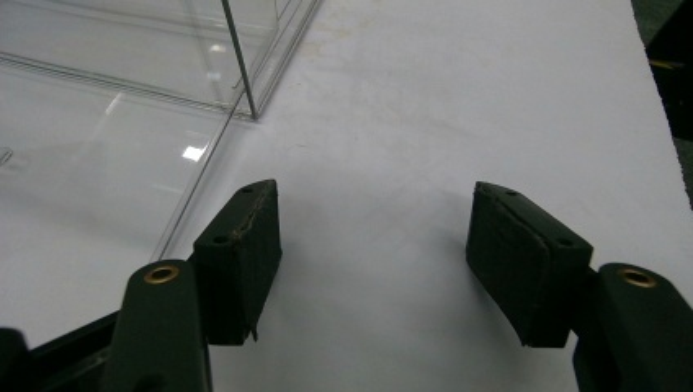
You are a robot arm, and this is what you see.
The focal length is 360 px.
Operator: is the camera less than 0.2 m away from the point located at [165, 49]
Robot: Yes
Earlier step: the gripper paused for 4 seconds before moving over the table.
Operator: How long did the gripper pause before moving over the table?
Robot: 4 seconds
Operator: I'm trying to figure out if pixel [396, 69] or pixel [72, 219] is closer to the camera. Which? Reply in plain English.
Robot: Comparing how far pixel [396, 69] and pixel [72, 219] are from the camera, the nearer is pixel [72, 219].
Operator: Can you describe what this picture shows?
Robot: Two black gripper jaws are held open over a white surface, with a clear plastic container at the upper left and a dark area at the right edge.
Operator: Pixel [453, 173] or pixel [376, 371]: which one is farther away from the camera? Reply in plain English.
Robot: Seen from the camera, of pixel [453, 173] and pixel [376, 371] the further one is pixel [453, 173].
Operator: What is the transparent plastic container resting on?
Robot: The transparent container is resting on a white surface.
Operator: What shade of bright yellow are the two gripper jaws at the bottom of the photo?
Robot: The gripper jaws aren't yellow; they are black.
